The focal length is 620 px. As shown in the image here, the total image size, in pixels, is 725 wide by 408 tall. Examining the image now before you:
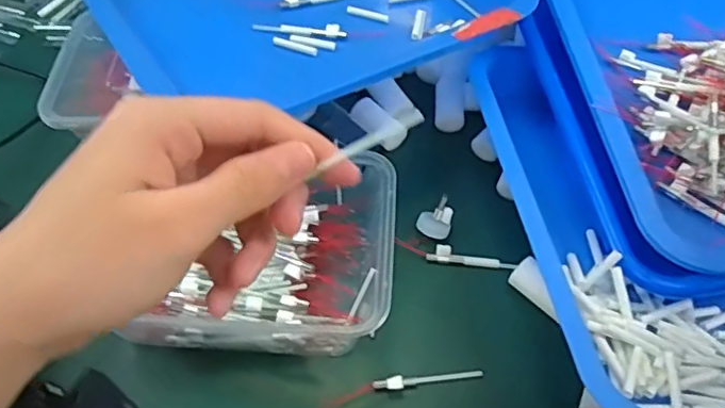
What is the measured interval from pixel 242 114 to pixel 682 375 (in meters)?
0.243

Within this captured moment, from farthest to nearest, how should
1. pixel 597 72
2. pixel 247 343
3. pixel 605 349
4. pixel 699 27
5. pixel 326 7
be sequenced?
pixel 699 27 > pixel 326 7 > pixel 597 72 > pixel 247 343 > pixel 605 349

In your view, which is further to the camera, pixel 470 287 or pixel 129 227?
pixel 470 287

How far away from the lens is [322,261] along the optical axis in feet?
1.198

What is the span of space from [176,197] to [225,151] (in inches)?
1.34

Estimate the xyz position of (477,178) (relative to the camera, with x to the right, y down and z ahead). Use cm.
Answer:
(8.0, -1.8, 42.9)

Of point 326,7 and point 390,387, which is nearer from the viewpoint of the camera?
point 390,387

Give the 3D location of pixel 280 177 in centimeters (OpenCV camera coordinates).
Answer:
(-2.8, -0.9, 21.1)

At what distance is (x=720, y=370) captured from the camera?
30.7cm

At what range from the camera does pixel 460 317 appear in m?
0.365

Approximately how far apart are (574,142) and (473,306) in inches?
4.55

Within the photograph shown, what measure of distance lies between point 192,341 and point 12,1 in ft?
1.290

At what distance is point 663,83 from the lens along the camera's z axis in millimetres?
374

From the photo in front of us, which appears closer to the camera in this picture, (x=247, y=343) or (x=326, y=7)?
(x=247, y=343)

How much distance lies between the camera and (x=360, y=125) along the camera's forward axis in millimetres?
447

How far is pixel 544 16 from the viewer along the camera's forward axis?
407 millimetres

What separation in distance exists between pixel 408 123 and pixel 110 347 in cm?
24.7

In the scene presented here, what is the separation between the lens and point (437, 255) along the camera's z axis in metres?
0.383

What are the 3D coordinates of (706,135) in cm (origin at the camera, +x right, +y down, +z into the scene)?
(19.0, -3.8, 34.2)

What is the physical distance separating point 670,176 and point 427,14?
192 millimetres

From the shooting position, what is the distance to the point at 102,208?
180mm

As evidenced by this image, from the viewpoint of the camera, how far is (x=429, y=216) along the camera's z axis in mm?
392

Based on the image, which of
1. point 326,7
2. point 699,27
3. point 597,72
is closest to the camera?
point 597,72
